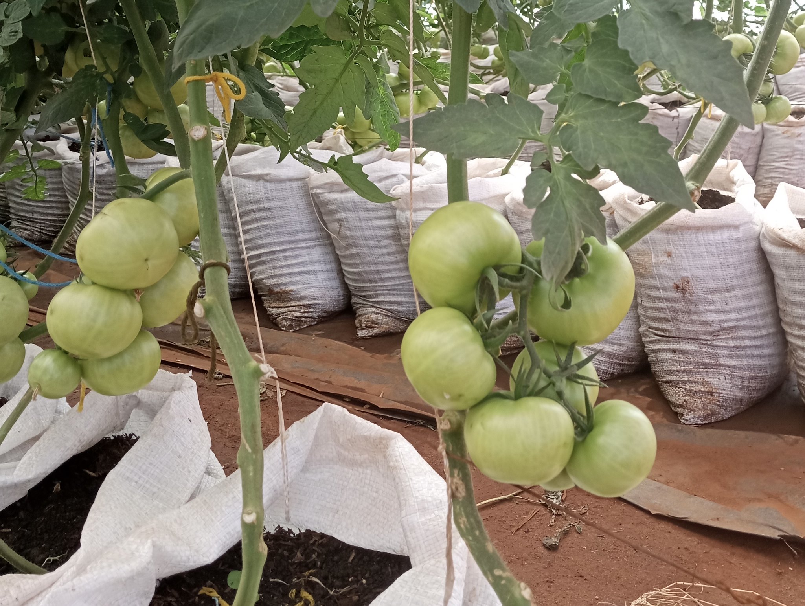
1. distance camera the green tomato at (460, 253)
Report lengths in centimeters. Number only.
59.2
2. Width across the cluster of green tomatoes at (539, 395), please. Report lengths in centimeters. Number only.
14.7
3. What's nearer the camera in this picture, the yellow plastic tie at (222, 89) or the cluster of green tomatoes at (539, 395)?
cluster of green tomatoes
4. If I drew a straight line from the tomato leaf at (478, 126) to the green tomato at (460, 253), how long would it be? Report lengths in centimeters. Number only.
7.8
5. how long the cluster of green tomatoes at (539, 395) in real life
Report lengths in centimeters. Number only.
21.2
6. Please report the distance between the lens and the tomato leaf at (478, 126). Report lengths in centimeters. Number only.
57.3
